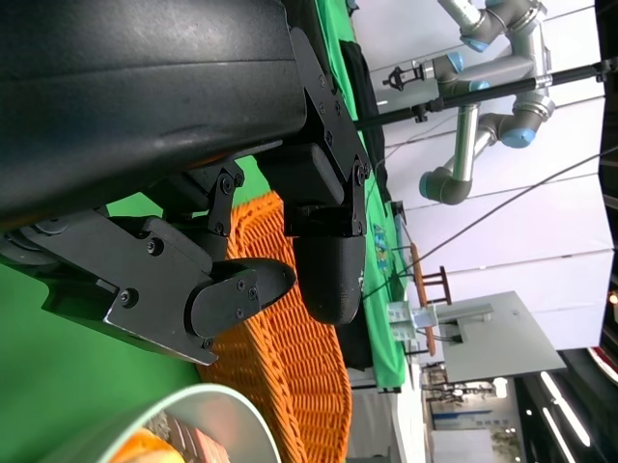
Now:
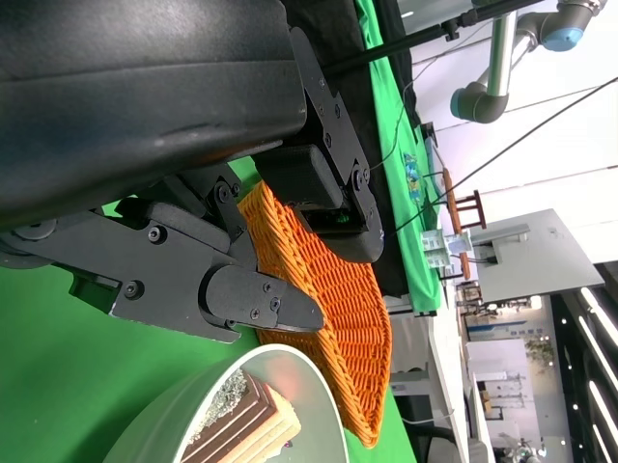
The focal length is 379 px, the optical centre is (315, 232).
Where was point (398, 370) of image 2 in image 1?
[358, 456]
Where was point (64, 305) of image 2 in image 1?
out of view
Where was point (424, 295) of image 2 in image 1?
[388, 369]
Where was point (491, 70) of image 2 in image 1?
[457, 158]
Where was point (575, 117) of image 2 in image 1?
[531, 207]
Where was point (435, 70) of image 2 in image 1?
[404, 155]
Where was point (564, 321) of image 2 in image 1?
[529, 412]
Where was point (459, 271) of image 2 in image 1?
[424, 347]
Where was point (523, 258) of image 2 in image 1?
[488, 338]
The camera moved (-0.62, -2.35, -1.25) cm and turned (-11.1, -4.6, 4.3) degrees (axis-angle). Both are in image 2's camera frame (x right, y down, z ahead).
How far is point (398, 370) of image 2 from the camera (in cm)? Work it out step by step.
Match in image 1: (358, 456)
Lens distortion: small
With the camera's turn undone = (358, 456) rotated by (11.1, 4.6, -4.3) degrees = (397, 364)
Parallax in y = 364 − 370 = -6 px, too small to triangulate
Depth ≈ 130.7 cm
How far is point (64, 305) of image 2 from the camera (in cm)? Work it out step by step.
Match in image 1: out of view, so can't triangulate
Depth ≈ 20.7 cm
